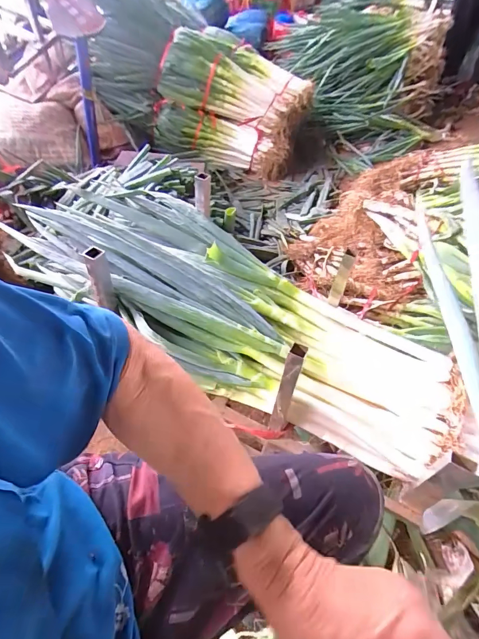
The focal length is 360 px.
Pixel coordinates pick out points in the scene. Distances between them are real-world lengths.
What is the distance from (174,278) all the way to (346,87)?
171.8 cm

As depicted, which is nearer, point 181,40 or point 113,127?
point 181,40

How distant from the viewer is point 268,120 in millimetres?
1530

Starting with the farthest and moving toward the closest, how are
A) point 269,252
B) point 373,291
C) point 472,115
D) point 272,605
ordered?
point 472,115
point 269,252
point 373,291
point 272,605

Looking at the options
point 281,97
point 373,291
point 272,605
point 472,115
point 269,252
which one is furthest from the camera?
point 472,115

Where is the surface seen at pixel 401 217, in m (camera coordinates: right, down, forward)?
(0.450, -0.284, 1.013)

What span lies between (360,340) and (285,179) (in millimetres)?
1104

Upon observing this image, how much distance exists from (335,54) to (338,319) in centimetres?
166.2

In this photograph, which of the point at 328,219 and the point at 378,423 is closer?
the point at 378,423

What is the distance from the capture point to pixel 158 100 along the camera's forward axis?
156.0 cm

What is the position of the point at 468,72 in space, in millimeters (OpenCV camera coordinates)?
(1321, -1421, 2116)

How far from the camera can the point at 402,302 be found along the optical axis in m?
1.022

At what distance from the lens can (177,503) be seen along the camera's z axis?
1.196 ft

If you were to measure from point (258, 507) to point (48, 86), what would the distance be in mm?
1897

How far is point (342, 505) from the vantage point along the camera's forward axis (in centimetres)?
35.7

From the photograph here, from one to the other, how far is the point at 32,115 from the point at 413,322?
1618 millimetres

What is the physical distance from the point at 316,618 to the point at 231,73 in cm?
167.7

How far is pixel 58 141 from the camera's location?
152.1cm

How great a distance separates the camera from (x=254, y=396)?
0.692 meters

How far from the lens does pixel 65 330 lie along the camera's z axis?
0.244 meters

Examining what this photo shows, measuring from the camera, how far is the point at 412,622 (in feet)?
0.676

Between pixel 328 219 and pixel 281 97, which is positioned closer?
pixel 328 219

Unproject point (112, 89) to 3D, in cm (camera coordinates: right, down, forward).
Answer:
(-55.0, -99.4, 157.0)
